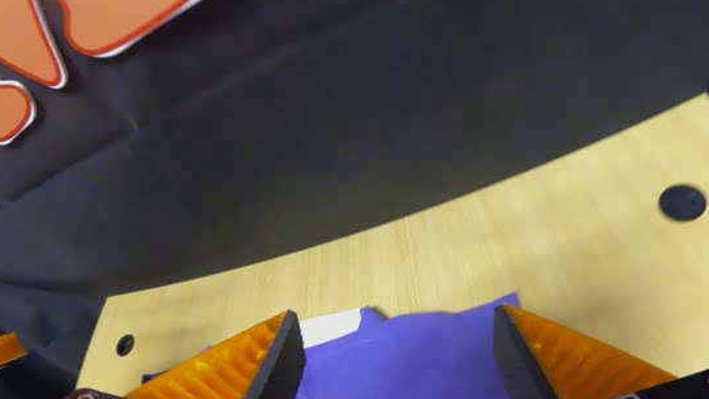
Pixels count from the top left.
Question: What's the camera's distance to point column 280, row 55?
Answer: Approximately 30.3 cm.

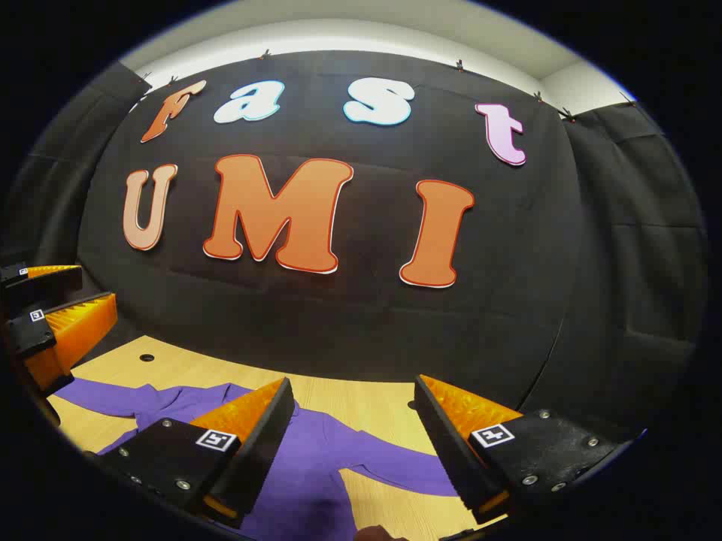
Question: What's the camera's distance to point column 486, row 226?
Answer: Approximately 56.7 cm.

